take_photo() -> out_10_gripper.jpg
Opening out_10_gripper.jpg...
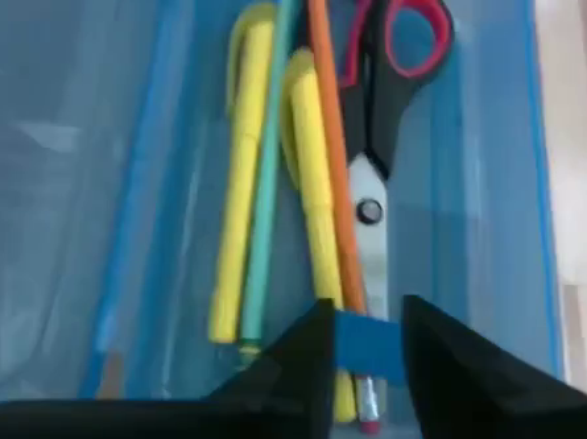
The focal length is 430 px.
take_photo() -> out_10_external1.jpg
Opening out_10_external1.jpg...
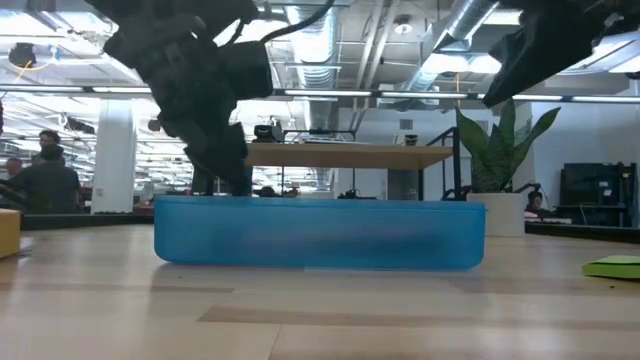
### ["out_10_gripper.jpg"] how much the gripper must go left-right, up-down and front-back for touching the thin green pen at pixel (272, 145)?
left 1.3 inches; up 1.3 inches; forward 2.8 inches

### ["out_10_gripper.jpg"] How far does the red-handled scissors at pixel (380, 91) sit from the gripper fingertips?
around 4.3 inches

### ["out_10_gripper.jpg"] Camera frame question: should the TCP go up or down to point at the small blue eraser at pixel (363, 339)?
down

